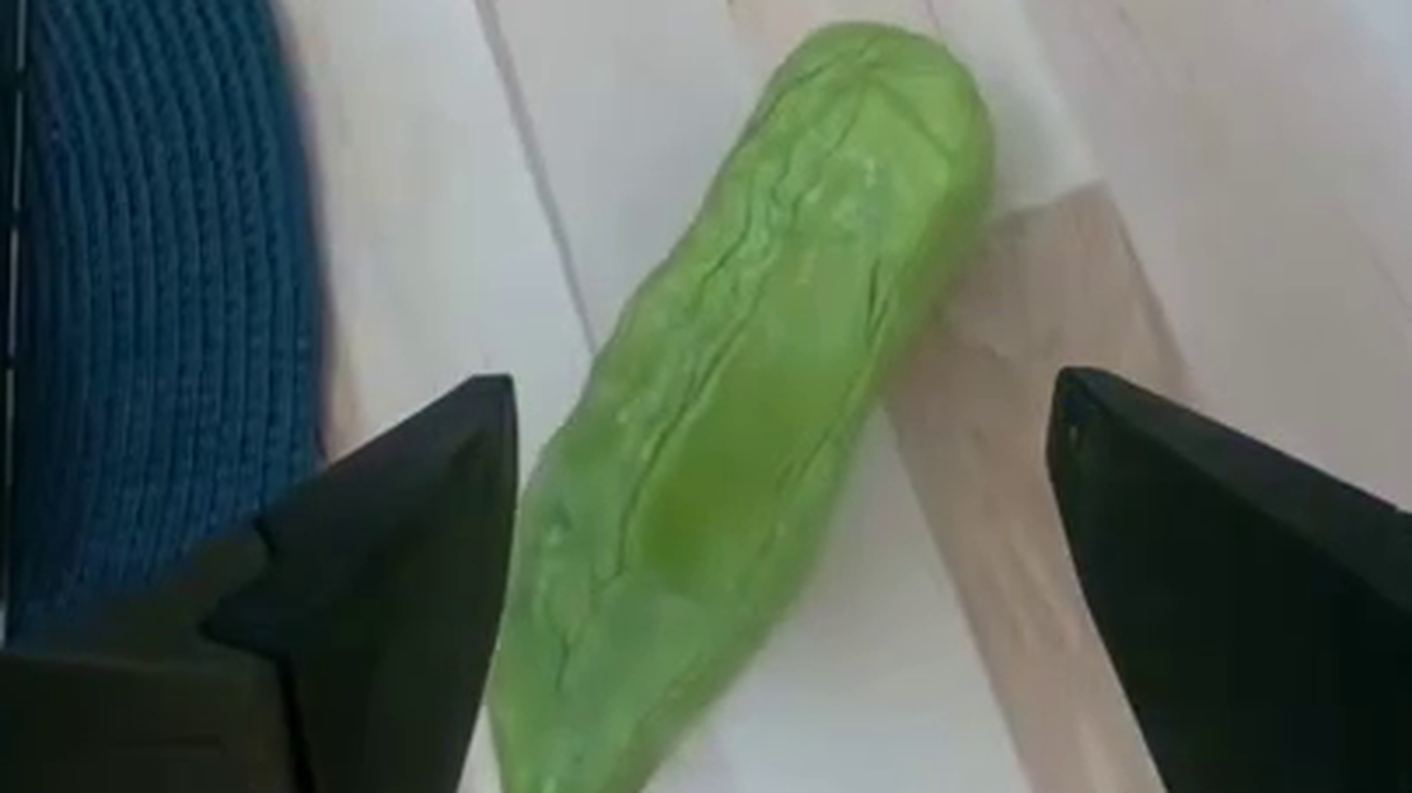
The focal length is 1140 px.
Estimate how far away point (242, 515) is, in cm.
20.9
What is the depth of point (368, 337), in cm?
21.1
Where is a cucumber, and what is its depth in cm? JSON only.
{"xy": [686, 483], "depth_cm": 15.2}
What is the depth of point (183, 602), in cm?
6.4
